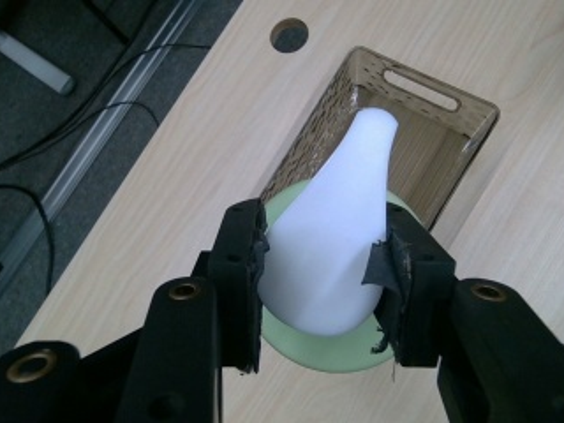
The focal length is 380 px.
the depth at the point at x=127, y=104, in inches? 47.7in
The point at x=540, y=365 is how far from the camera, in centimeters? 5.5cm
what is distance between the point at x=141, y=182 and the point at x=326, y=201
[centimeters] 43.7cm
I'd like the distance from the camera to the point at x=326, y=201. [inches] 3.9in
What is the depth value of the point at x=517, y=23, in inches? 17.0in
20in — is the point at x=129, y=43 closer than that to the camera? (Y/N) N
